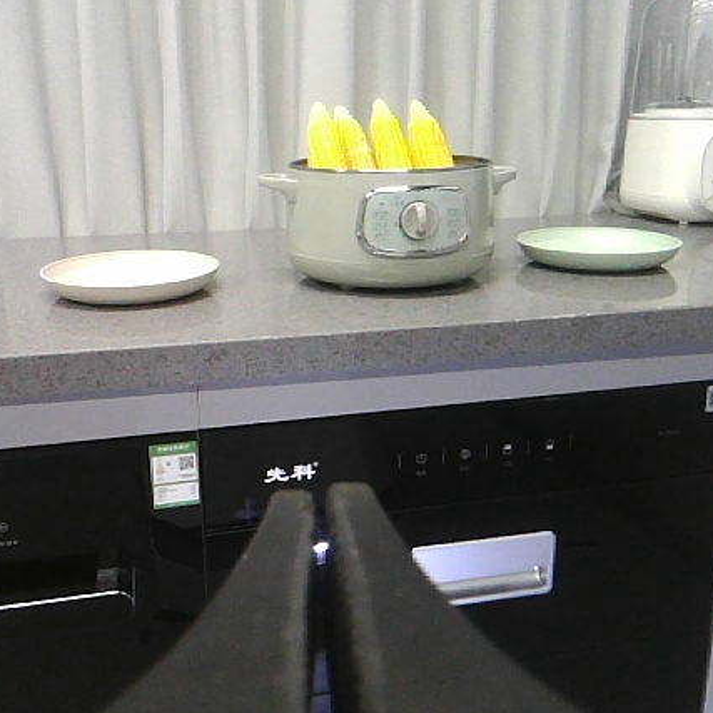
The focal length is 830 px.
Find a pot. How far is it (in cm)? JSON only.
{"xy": [363, 227], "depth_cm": 85.8}
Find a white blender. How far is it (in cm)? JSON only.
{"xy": [700, 161], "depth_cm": 126.8}
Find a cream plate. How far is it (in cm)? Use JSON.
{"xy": [541, 249], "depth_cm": 100.7}
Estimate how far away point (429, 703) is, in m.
0.067
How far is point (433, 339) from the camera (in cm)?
78.5
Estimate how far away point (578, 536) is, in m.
0.900
